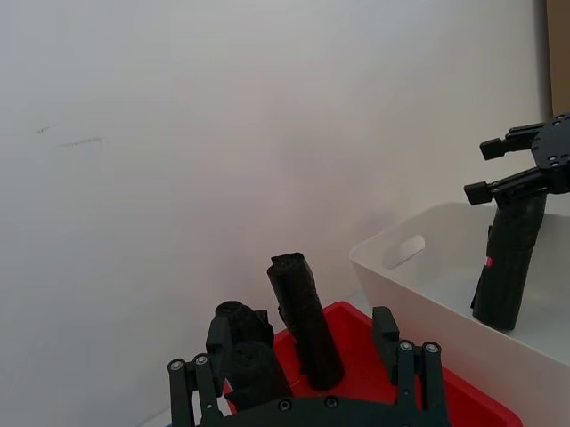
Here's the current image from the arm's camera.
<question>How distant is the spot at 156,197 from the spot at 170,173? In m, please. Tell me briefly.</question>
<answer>Approximately 0.033m.</answer>
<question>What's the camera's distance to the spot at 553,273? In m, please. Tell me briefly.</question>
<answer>0.410m from the camera.</answer>
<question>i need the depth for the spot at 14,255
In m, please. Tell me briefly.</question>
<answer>0.359m or so.</answer>
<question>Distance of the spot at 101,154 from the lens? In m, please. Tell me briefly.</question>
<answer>I'd estimate 0.387m.</answer>
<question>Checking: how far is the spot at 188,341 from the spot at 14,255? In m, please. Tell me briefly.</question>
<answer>0.219m or so.</answer>
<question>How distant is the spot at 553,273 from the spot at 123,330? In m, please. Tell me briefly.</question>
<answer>Looks like 0.514m.</answer>
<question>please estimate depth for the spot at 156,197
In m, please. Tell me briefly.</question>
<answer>It's about 0.419m away.</answer>
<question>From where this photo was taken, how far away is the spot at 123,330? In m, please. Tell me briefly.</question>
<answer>That's 0.415m.</answer>
